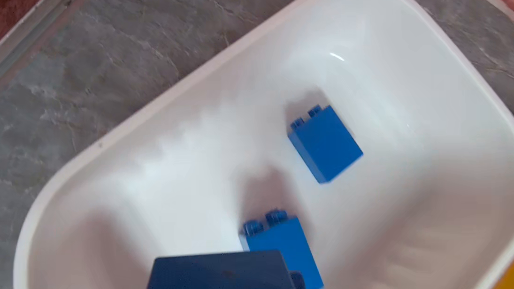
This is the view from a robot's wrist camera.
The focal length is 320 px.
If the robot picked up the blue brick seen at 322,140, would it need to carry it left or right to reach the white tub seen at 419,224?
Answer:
Right
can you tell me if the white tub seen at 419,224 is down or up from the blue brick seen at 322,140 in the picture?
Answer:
Down
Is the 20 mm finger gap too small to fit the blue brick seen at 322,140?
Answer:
Yes
